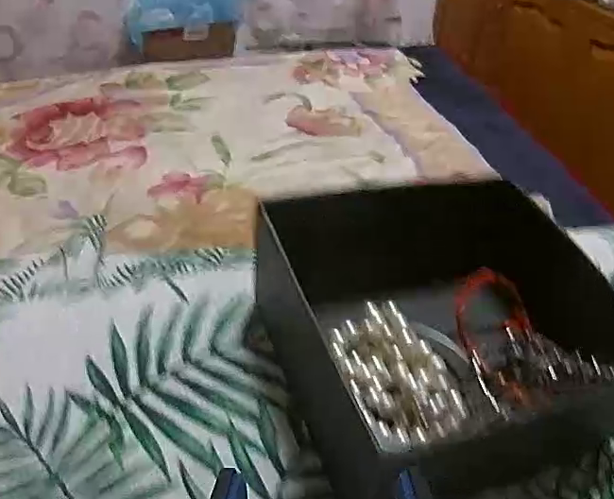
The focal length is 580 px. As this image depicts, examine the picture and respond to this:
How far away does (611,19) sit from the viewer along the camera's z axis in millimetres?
1373

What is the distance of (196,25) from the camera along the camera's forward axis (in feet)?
5.752

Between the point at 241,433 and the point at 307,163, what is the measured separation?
768 millimetres

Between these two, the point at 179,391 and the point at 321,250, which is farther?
the point at 321,250

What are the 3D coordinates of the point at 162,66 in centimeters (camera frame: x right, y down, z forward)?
(-32.3, -42.0, 124.8)

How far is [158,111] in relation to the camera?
1090 millimetres

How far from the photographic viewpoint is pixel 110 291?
268 millimetres

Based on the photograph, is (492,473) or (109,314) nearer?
(492,473)

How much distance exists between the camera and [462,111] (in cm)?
119.0

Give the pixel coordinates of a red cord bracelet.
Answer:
[490,312]

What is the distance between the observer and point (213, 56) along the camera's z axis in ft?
5.733

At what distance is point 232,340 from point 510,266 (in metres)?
0.139

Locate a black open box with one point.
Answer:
[308, 274]

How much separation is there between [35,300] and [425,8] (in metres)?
2.214

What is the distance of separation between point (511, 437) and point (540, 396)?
0.230ft

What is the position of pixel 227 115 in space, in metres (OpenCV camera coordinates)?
(-0.152, -0.258, 1.089)

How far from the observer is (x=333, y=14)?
2.022 metres

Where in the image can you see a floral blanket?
(100, 149)

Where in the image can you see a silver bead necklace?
(401,358)

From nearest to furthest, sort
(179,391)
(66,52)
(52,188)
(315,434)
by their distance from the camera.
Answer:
1. (315,434)
2. (179,391)
3. (52,188)
4. (66,52)

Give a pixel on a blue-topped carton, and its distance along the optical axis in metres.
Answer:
(183,12), 1.774 metres

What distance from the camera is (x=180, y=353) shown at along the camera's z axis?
0.243 m
